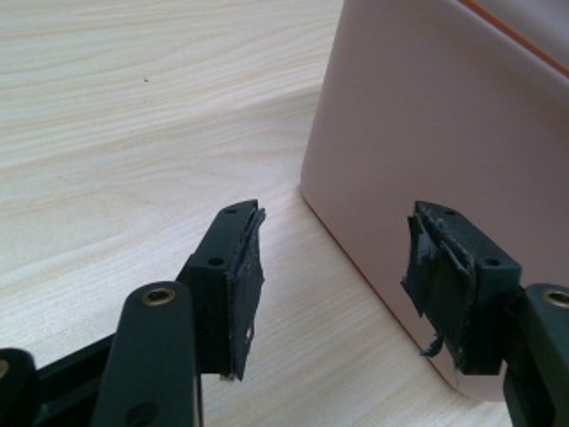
Question: Need depth of the spot at pixel (498, 112) from the camera. No need to be exact. Don't use digits.
Answer: ten centimetres

Question: Report the depth value at the spot at pixel (248, 98). No need to be exact. Don't use digits.
Answer: twenty-six centimetres

Question: Compare the depth of the spot at pixel (418, 321) and the spot at pixel (482, 89). Which is farther?
Answer: the spot at pixel (418, 321)

